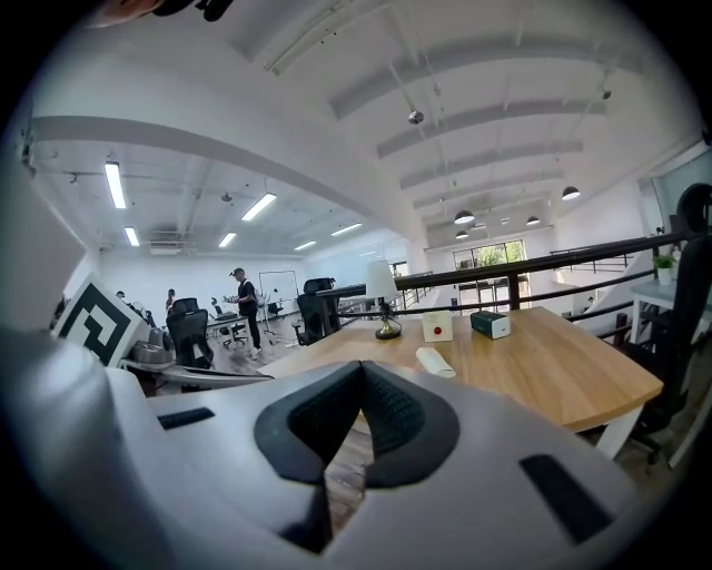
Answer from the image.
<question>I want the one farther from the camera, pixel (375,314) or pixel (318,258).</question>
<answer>Pixel (318,258).</answer>
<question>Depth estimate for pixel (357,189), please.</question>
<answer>Roughly 2.41 metres.</answer>
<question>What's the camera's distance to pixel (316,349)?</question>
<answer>Roughly 0.79 metres.</answer>
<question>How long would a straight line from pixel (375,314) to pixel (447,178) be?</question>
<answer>Roughly 4.46 metres.</answer>
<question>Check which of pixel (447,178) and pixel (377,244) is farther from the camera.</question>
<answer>Pixel (377,244).</answer>
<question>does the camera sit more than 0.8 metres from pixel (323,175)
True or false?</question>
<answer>True.</answer>
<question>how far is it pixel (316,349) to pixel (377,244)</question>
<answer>Roughly 5.48 metres.</answer>
